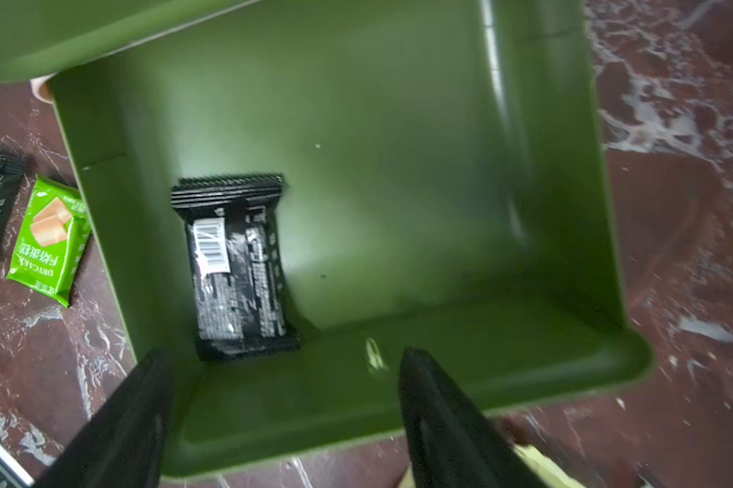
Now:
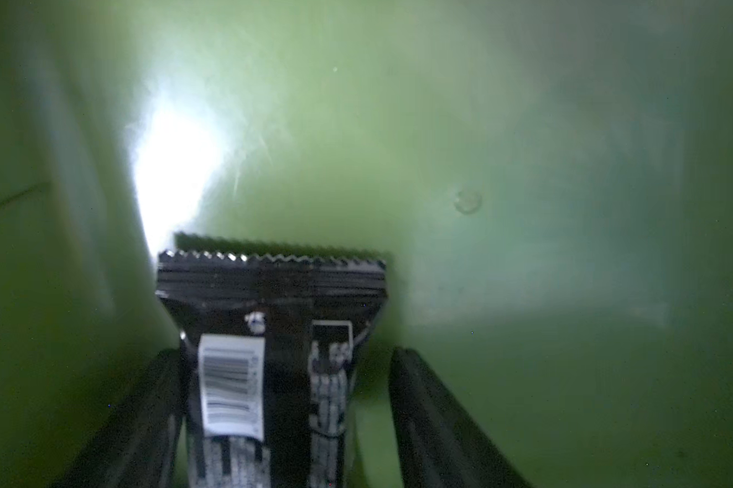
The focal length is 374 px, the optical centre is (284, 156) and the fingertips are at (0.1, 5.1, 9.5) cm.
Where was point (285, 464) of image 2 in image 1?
[242, 283]
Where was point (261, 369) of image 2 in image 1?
[223, 232]
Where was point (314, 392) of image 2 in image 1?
[249, 239]
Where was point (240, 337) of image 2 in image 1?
[212, 218]
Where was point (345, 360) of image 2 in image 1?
[261, 221]
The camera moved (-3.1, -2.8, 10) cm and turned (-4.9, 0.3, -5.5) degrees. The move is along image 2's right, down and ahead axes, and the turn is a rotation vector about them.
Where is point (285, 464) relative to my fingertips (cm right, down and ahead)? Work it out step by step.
In image 1: (242, 283)
Lens distortion: small
Corrected for the turn = (242, 283) rotated by (4.9, -0.3, 5.5) degrees = (231, 244)
Parallax in y = 244 - 464 = -220 px
Pixels from centre = 244 - 156 = 88 px
Depth = (focal length * move down - pixels from centre * move ahead) / parallax = (374 * (-2.8) - 88 * 10) / (-220) = (-1047.2 - 880) / (-220) = -1927.2 / (-220) = 8.8 cm
Right of the camera ≈ 0.0 cm
Down from the camera ≈ 6.8 cm
From the fingertips = (right, down, depth) - fingertips = (0.0, 6.8, 8.8) - (0.1, 5.1, 9.5) = (-0.1, 1.7, -0.7) cm
Between the fingers? maybe
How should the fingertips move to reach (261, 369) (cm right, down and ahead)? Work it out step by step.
In image 1: (223, 232)
Lens distortion: small
Corrected for the turn = (223, 232) rotated by (4.9, -0.3, 5.5) degrees = (216, 193)
Parallax in y = 193 - 369 = -176 px
Pixels from centre = 193 - 156 = 37 px
Depth = (focal length * move down - pixels from centre * move ahead) / parallax = (374 * (-2.8) - 37 * 10) / (-176) = (-1047.2 - 370) / (-176) = -1417.2 / (-176) = 8.1 cm
Right of the camera ≈ -0.5 cm
Down from the camera ≈ 4.3 cm
From the fingertips = (right, down, depth) - fingertips = (-0.5, 4.3, 8.1) - (0.1, 5.1, 9.5) = (-0.6, -0.8, -1.4) cm
Between the fingers? maybe
